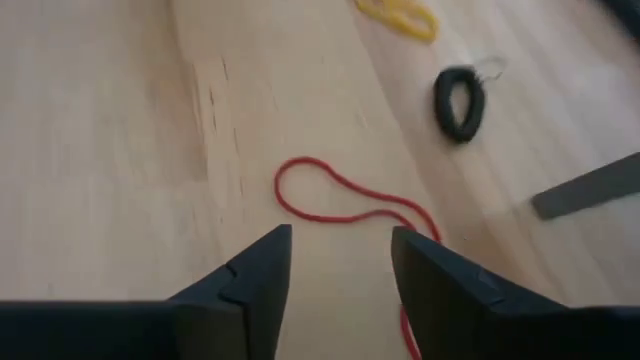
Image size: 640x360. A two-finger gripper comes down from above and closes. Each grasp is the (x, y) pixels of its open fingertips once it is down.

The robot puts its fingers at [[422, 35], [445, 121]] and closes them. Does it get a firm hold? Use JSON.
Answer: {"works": false, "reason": "finger_hits_object"}

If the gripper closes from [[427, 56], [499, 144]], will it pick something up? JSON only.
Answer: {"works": true}

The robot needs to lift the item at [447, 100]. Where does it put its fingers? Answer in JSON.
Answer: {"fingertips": [[418, 93], [493, 116]]}

